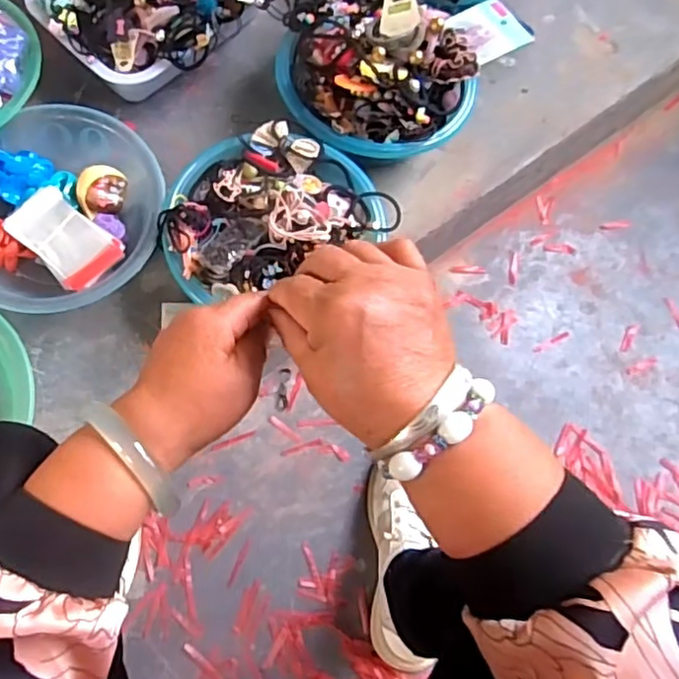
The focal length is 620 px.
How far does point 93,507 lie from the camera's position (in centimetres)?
29.8

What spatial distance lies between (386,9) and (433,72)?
8.6 centimetres

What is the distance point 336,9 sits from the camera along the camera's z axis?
0.688 meters

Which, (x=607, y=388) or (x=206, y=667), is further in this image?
(x=607, y=388)

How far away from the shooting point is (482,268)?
0.987 m

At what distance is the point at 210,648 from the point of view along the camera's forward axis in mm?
741

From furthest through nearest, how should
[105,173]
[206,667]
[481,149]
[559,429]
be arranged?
[559,429] → [481,149] → [206,667] → [105,173]

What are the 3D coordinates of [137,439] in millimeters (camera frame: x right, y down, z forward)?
(-108, 52, 316)

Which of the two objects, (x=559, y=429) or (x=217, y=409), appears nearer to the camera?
(x=217, y=409)

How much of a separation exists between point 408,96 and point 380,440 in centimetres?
47.8

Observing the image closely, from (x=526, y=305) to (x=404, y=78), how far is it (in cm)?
43.5

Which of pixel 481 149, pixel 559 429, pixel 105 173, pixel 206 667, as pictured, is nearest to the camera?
pixel 105 173

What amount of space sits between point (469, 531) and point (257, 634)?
21.46 inches

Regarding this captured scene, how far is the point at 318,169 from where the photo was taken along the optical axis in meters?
0.679

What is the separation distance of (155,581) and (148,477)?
1.632ft

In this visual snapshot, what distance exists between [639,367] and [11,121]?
2.952 feet

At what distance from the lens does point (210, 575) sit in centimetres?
76.4

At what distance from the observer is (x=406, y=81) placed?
66.7cm

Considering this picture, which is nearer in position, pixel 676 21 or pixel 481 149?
pixel 481 149

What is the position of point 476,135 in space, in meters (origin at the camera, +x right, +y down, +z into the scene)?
(0.163, -0.264, 0.832)

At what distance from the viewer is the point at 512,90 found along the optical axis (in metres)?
0.869

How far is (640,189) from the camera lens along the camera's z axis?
112.3 centimetres

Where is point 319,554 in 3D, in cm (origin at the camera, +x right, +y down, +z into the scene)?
(-3.6, 26.0, 80.1)
